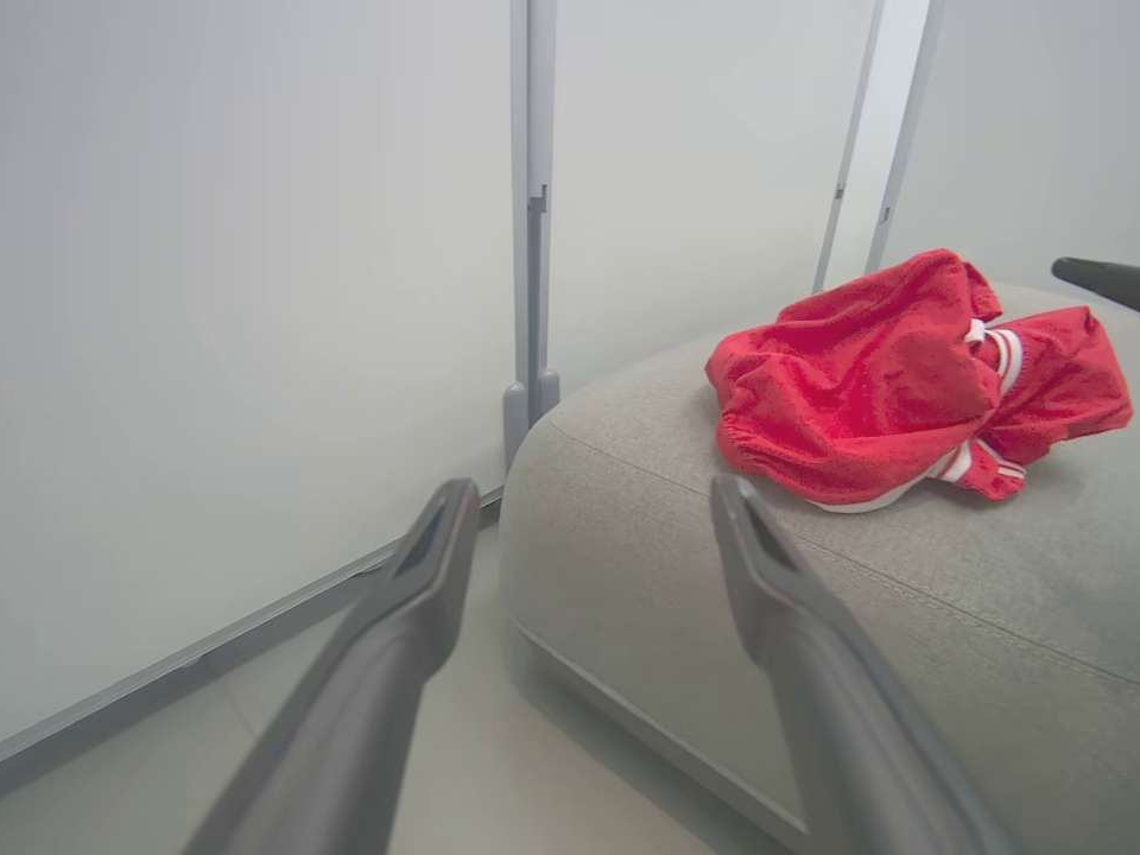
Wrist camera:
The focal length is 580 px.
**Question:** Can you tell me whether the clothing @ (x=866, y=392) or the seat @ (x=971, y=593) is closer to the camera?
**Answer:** the seat

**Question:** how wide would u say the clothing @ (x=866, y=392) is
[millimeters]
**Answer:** roughly 152 mm

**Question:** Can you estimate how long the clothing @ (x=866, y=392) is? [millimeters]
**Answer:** roughly 276 mm

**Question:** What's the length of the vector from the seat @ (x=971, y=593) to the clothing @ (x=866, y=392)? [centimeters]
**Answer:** roughly 14.2 cm

